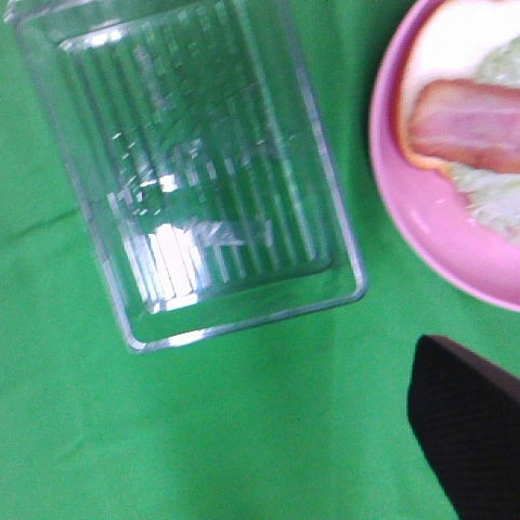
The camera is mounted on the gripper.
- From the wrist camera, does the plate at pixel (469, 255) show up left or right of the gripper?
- Compared with the jaws, the plate at pixel (469, 255) is off to the right.
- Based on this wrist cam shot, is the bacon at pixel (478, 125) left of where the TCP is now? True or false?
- false
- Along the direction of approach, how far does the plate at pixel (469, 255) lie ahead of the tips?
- Ignoring sideways offset, the plate at pixel (469, 255) is ahead of the fingertips along the approach axis by 182 mm.
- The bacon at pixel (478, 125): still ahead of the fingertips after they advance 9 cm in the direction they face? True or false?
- true
